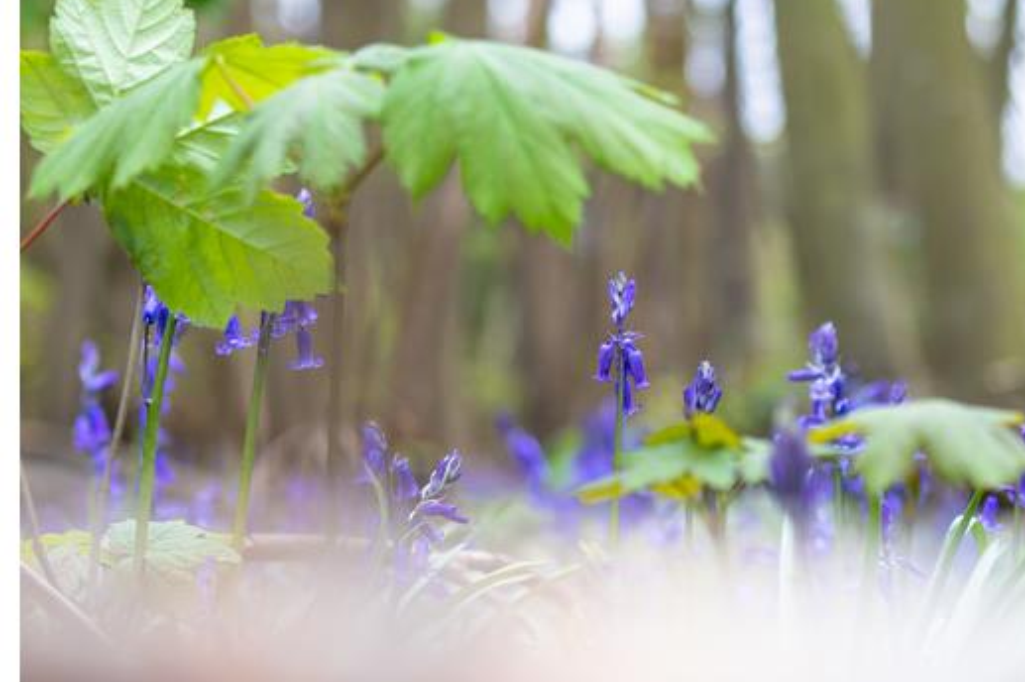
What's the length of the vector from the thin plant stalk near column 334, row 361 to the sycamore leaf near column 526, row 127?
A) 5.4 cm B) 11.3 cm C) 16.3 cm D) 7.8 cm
B
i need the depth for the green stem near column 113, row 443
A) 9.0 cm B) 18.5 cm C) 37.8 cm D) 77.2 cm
D
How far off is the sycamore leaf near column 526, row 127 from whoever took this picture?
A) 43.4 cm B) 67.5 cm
B
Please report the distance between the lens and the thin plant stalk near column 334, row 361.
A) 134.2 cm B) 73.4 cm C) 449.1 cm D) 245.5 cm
B
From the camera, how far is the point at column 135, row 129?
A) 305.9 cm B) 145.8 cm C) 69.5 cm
C
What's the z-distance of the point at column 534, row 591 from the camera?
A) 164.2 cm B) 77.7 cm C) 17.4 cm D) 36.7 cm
B
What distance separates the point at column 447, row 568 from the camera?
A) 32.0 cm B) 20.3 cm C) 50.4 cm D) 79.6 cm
D
